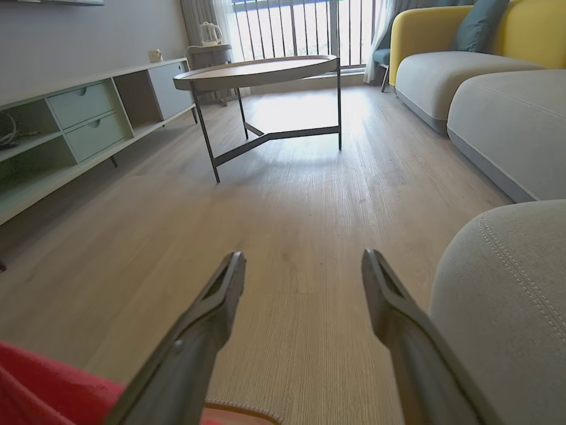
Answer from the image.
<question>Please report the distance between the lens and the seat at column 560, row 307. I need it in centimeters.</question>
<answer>24.3 centimeters</answer>
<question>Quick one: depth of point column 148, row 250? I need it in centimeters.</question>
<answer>104.1 centimeters</answer>
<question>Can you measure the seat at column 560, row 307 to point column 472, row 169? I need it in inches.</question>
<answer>43.6 inches</answer>
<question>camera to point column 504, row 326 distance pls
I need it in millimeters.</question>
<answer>291 millimeters</answer>
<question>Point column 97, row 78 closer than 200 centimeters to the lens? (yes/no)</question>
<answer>Yes</answer>
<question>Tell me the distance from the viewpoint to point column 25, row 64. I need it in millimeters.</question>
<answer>1485 millimeters</answer>
